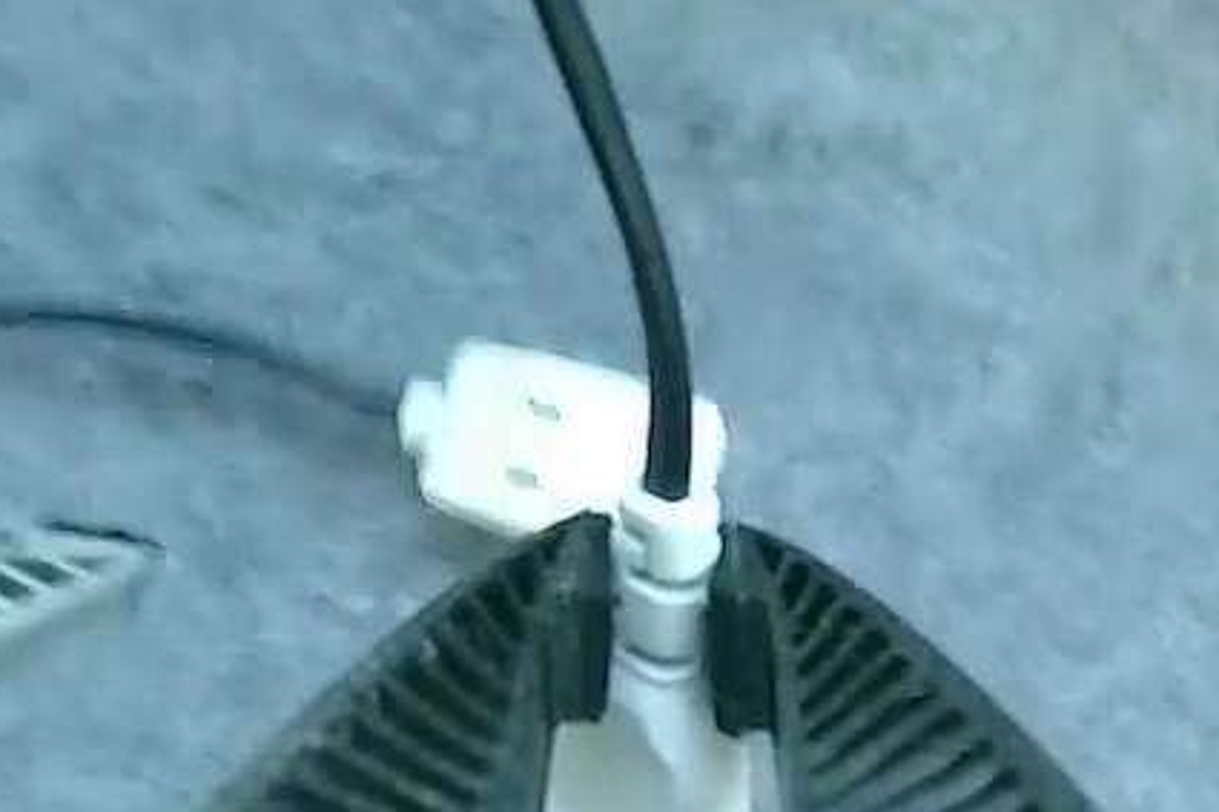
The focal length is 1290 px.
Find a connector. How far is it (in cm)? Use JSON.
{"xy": [529, 440], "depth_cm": 22.0}
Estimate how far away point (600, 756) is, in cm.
13.1
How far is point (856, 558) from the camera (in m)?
0.235
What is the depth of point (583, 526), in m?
0.127
